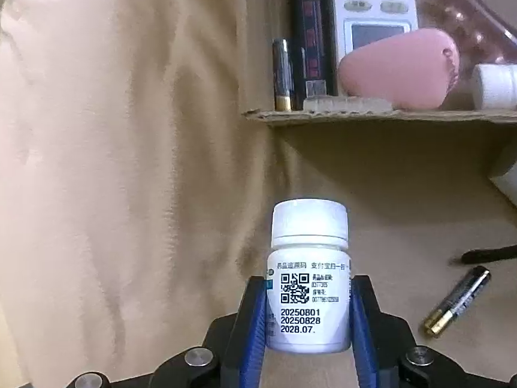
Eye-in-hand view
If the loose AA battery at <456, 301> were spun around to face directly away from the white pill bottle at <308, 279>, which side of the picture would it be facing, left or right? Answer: right
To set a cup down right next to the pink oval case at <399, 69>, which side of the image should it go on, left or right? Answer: right
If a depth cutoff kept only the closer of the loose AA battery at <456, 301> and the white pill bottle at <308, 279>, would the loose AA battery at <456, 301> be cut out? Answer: yes
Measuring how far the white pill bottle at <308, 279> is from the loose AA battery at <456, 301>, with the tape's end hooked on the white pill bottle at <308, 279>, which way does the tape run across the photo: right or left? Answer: right
